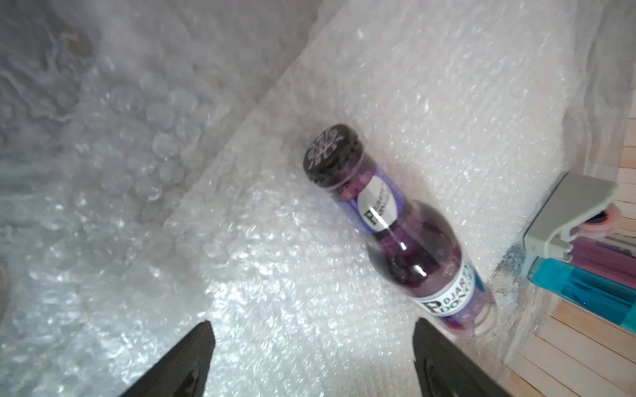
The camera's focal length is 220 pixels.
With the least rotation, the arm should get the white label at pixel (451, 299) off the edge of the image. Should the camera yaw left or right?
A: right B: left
B
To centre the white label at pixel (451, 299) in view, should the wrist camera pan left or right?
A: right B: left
A
